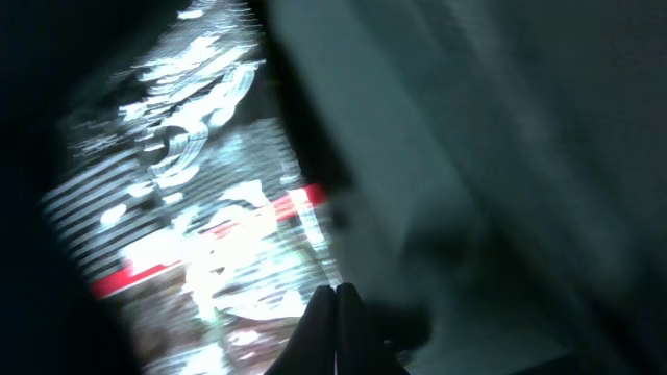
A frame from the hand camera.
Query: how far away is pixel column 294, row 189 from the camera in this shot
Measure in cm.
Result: 13 centimeters
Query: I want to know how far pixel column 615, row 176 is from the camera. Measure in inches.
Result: 4 inches
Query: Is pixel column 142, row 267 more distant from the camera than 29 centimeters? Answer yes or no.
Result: No
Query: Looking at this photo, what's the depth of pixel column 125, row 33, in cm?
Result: 13 centimeters
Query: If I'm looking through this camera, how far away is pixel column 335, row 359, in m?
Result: 0.06 meters
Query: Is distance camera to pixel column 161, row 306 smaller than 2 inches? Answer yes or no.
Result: No
